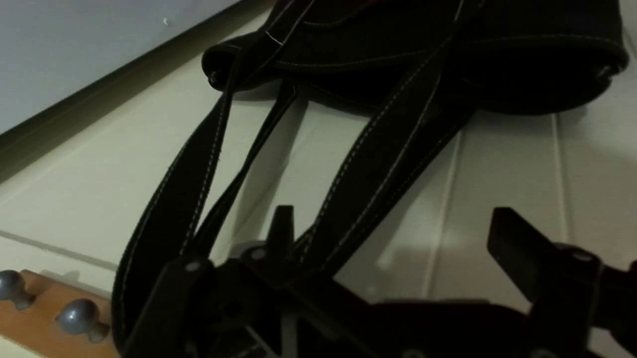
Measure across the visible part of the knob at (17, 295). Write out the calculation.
Real span ≈ 2.6 cm
Opposite edges: (17, 272), (17, 309)
Apparent span = 309 − 272 = 37 px
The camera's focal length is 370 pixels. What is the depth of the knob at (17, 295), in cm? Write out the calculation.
Distance from the camera = focal length × real span / apparent span = 370 × 2.6 / 37 = 26.0 cm
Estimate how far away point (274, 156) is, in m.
0.398
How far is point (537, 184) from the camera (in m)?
0.294
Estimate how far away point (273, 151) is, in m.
0.405
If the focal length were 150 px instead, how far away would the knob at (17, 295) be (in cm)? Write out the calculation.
Distance from the camera = focal length × real span / apparent span = 150 × 2.6 / 37 = 10.5 cm
